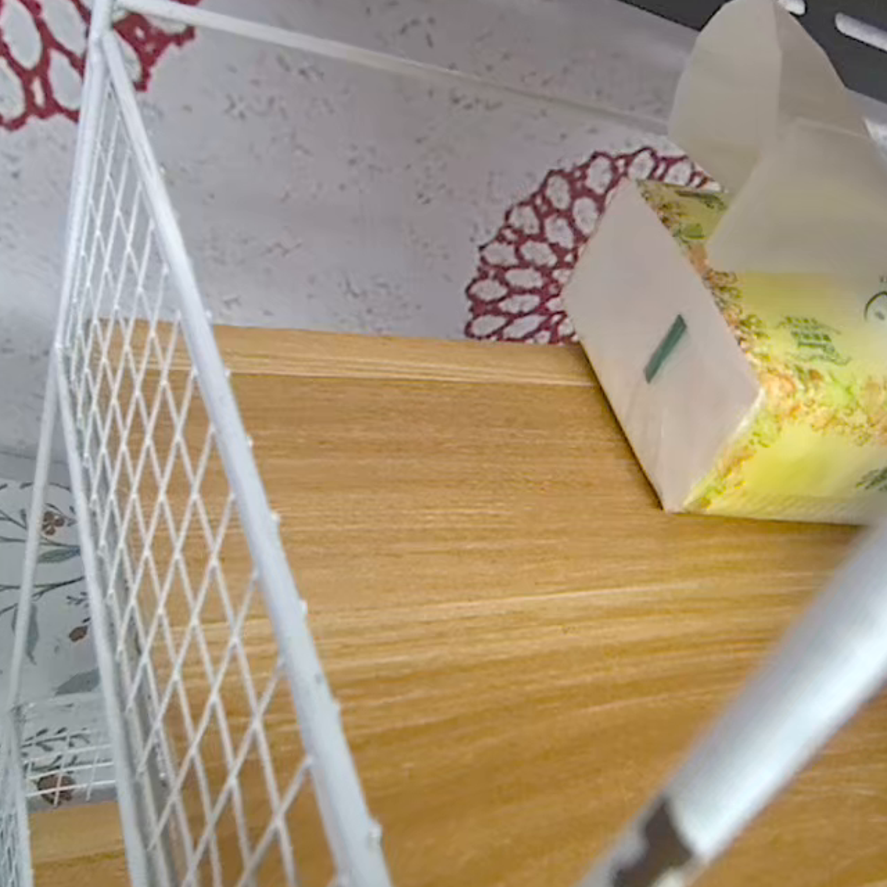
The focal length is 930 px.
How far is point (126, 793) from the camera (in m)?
0.159
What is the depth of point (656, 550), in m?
0.227
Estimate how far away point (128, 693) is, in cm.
16.9
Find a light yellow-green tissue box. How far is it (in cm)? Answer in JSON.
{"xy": [768, 380], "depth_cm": 22.4}
